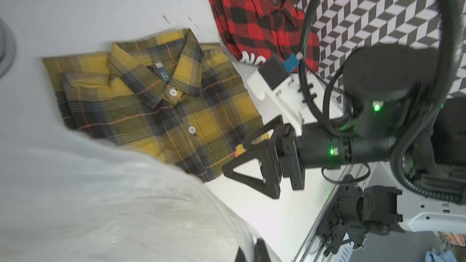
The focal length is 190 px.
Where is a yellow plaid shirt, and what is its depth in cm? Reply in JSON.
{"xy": [187, 121], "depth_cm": 35.4}
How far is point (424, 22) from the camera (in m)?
0.432
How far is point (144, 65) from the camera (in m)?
0.339
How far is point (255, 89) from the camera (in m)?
0.240
